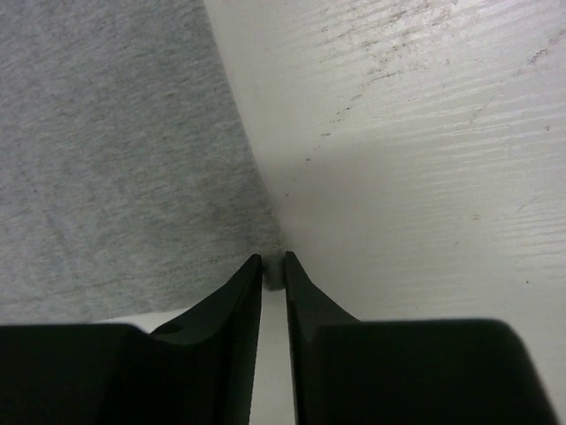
Tell me by how much point <352, 143> is farther from the camera than point <139, 343>. [cm]
9.4

Can you tell how far point <83, 314> is from the camera in cm?
18.9

what is distance of point <155, 320> to the camera
[cm]
17.9

